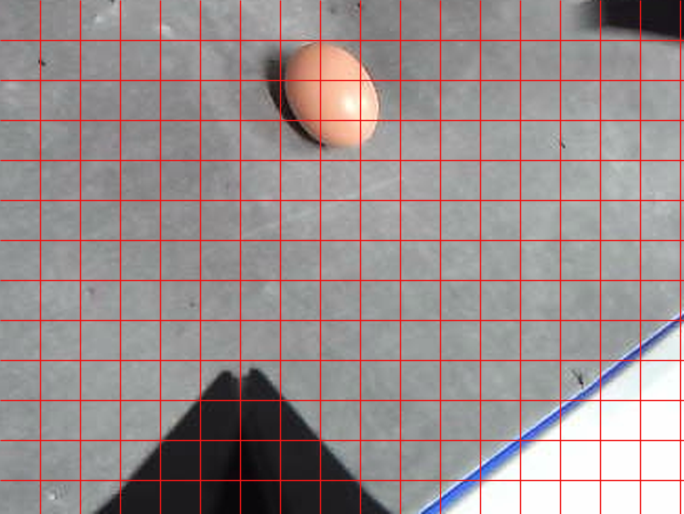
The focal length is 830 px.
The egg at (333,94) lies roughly 0.316 metres from the fingertips.
